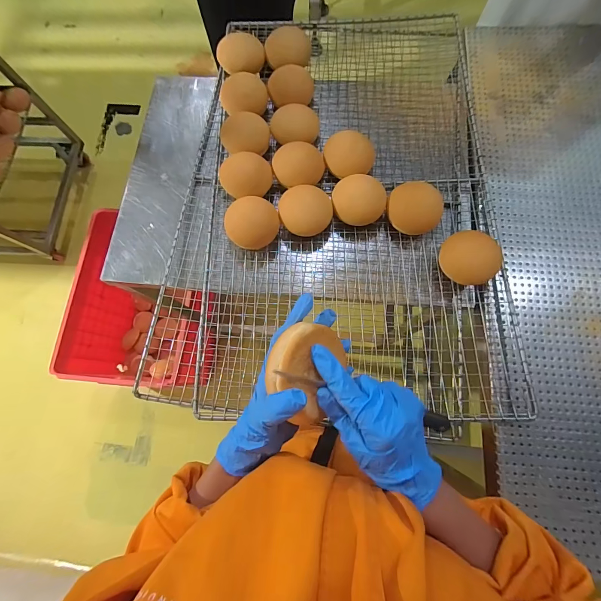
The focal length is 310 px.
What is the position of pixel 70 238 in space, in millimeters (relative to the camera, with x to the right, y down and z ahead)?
(-1195, -322, 1621)

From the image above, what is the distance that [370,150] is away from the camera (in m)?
0.595

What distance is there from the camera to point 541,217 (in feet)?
1.989

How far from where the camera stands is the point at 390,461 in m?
0.265

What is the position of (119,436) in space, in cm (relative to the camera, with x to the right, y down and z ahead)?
(-77.1, 57.9, 132.7)

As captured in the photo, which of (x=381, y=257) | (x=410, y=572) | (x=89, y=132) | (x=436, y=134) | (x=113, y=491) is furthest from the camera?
(x=89, y=132)

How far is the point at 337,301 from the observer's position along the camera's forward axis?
55.3cm

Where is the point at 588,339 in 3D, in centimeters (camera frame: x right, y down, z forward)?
(51.2, 7.0, 55.6)

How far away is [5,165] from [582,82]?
1823 mm

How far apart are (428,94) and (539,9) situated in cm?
33.1

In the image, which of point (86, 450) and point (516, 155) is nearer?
point (516, 155)

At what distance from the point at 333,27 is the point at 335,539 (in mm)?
960

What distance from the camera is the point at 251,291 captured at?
57.6cm

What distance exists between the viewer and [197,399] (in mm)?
499

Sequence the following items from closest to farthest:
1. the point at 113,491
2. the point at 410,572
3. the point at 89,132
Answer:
the point at 410,572, the point at 113,491, the point at 89,132

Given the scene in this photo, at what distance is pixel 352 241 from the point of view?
1.934 feet

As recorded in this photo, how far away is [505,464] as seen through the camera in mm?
492

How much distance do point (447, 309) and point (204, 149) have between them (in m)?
0.584

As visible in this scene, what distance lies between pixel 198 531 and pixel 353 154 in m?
0.602

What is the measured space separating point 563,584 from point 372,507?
19.3 cm

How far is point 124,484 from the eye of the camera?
1.289 m

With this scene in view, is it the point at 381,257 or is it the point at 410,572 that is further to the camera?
the point at 381,257

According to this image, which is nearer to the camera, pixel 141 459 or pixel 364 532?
pixel 364 532
